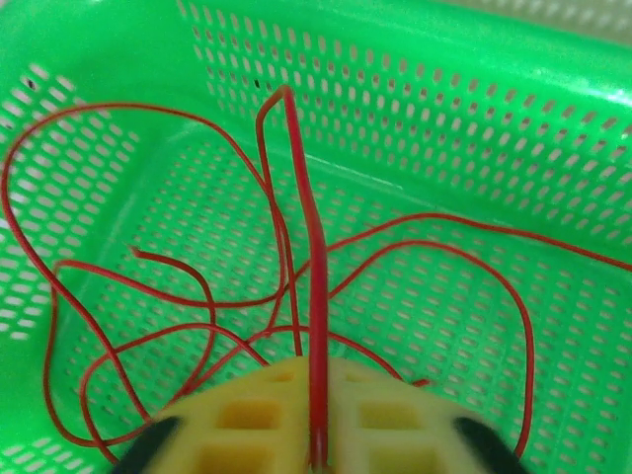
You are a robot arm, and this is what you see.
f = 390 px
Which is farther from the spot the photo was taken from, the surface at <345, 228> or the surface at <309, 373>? surface at <345, 228>
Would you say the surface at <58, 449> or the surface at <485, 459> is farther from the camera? surface at <58, 449>
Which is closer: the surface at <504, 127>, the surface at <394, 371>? surface at <504, 127>
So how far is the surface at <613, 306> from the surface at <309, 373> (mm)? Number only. 196
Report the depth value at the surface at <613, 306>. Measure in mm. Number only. 193
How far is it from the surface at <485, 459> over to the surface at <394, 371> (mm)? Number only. 149
